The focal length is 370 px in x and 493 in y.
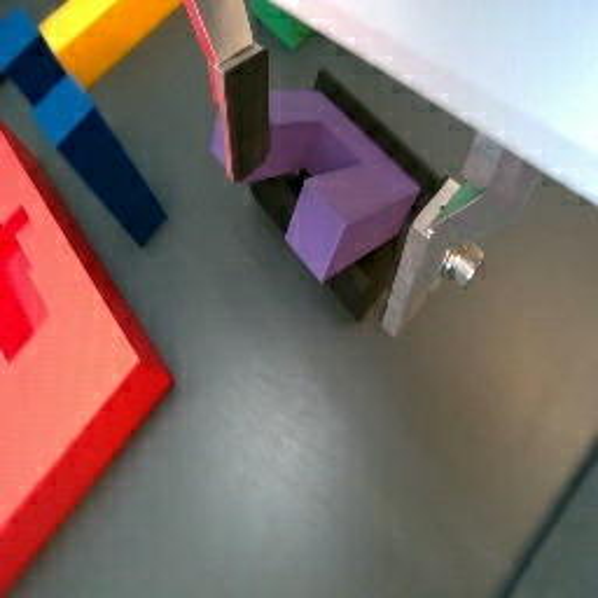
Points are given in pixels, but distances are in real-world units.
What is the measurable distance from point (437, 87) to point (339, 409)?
200mm

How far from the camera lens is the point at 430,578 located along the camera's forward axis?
22.0 cm

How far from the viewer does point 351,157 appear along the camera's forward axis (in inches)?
9.58

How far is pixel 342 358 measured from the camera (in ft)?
0.855

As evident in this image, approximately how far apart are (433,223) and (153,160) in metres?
0.288

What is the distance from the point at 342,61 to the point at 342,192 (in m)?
0.176

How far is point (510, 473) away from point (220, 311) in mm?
213

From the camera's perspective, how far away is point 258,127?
0.537 feet

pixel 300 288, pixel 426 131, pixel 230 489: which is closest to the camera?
pixel 230 489

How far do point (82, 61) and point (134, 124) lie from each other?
0.067 metres

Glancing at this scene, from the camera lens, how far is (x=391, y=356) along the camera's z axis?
10.11 inches

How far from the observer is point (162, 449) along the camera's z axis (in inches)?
10.20

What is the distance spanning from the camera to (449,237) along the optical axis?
0.104 m

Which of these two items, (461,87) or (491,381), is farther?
(491,381)

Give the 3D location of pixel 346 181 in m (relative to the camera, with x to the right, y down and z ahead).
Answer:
(0.032, -0.052, 0.211)

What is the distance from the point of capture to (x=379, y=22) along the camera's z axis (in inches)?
2.95

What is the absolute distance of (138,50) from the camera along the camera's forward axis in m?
0.364

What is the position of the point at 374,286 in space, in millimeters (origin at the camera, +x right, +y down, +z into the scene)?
(60, -8, 263)

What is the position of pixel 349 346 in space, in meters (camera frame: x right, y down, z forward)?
(0.041, 0.024, 0.262)

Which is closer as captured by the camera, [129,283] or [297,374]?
[297,374]

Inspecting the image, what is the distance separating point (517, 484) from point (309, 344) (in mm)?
148

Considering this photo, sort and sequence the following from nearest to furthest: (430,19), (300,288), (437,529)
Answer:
(430,19) < (437,529) < (300,288)

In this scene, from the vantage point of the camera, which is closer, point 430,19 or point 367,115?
point 430,19
